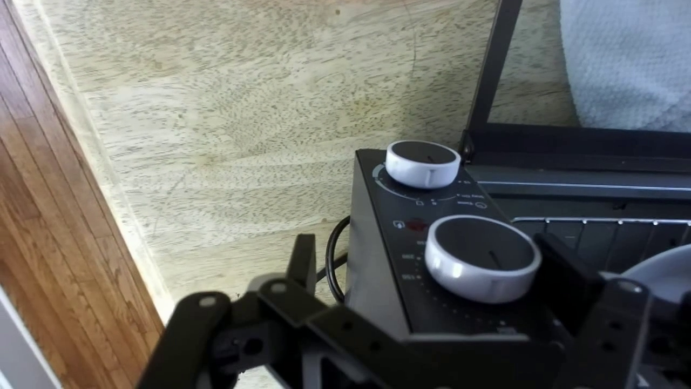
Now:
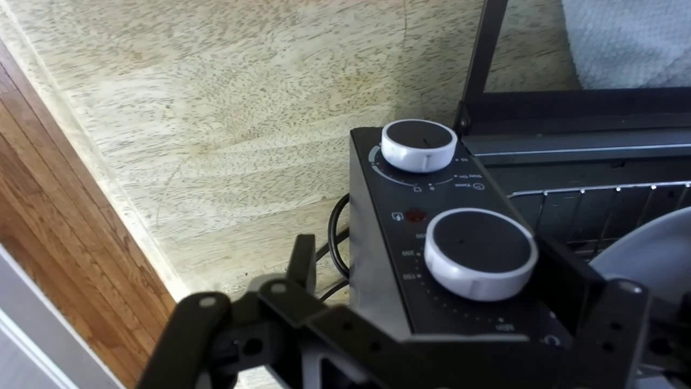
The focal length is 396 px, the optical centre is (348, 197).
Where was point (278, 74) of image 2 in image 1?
[290, 93]
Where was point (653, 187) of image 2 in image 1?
[655, 223]
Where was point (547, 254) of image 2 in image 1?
[549, 256]
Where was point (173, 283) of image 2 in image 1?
[162, 300]
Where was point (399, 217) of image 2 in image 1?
[400, 225]
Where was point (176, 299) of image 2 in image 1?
[165, 318]
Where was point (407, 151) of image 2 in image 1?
[411, 165]
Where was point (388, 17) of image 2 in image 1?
[398, 48]
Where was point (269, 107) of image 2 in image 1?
[278, 124]
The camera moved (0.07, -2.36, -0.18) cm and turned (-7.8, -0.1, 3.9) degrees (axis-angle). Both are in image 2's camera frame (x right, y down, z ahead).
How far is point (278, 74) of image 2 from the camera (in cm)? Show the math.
Same point in image 1: (290, 93)
Lens distortion: small
With the camera's turn undone = (290, 93) rotated by (7.8, 0.1, -3.9) degrees = (279, 37)
Shift in y = 37 − 74 = -37 px
Pixels from centre = 37 − 197 = -160 px
Depth = (focal length × move down − pixels from centre × move ahead) / shift = (396 × (-2.36) − (-160) × (-0.18)) / (-37) = (-934.56 − 28.8) / (-37) = -963.36 / (-37) = 26.0 cm
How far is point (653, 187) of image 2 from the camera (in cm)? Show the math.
Same point in image 1: (655, 223)
Lens distortion: small
With the camera's turn undone = (655, 223) rotated by (7.8, 0.1, -3.9) degrees = (657, 148)
Shift in y = 148 − 187 = -39 px
Pixels from centre = 148 − 197 = -49 px
Depth = (focal length × move down − pixels from centre × move ahead) / shift = (396 × (-2.36) − (-49) × (-0.18)) / (-39) = (-934.56 − 8.82) / (-39) = -943.38 / (-39) = 24.2 cm
